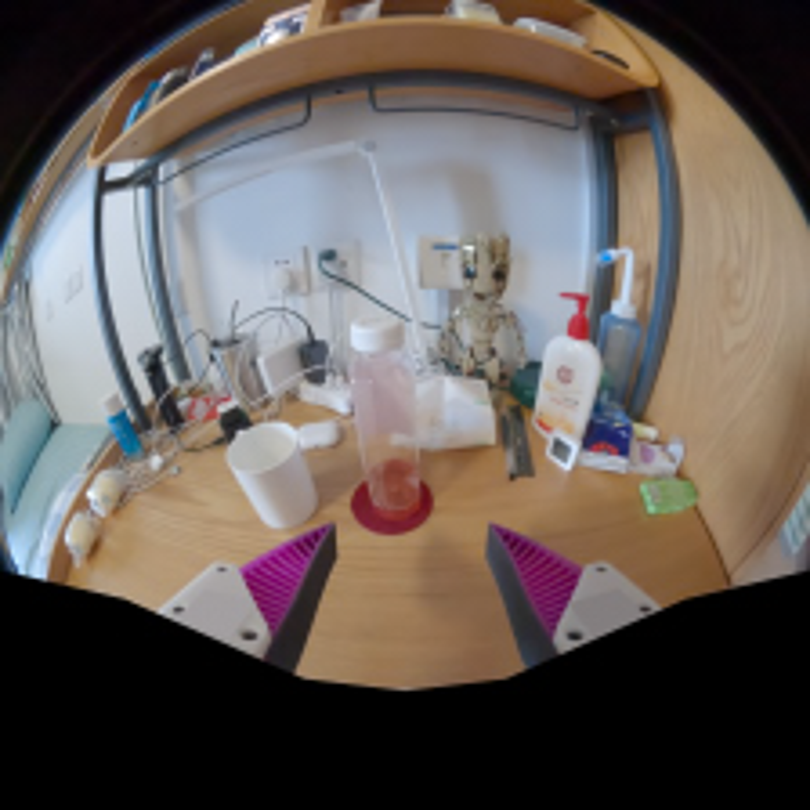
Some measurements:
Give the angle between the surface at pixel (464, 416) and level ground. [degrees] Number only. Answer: 70
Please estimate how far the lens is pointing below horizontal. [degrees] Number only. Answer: 34
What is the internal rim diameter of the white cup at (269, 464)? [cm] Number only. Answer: 7.3
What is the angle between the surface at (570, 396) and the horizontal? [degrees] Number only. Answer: 90
